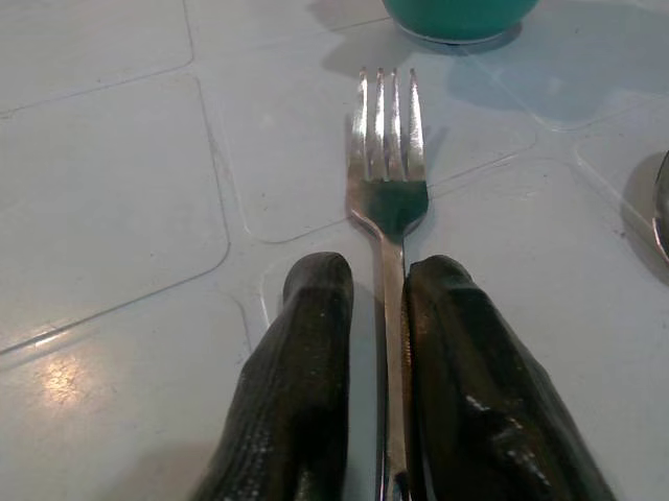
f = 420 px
Operator: What distance separates the spot at pixel column 244, row 220 from the camera?
Robot: 12.0 centimeters
Operator: Is the steel fork at column 390, row 157 less than 32 centimeters from the camera?
Robot: Yep
Operator: So how far away from us is the spot at pixel column 331, row 46 in this picture?
Robot: 18.1 centimeters
Operator: Along the viewing direction, how far away is the spot at pixel column 30, row 28?
Robot: 19.3 centimeters
Operator: From the camera's point of view, how much farther is the spot at pixel column 649, row 99 than the spot at pixel column 605, row 406?
Robot: 7.0 centimeters
Operator: Could you estimate how far the spot at pixel column 188, row 346 is from the camera?
Robot: 9.7 centimeters
Operator: If I'm looking through this camera, how far away is the spot at pixel column 229, row 359?
Robot: 9.4 centimeters
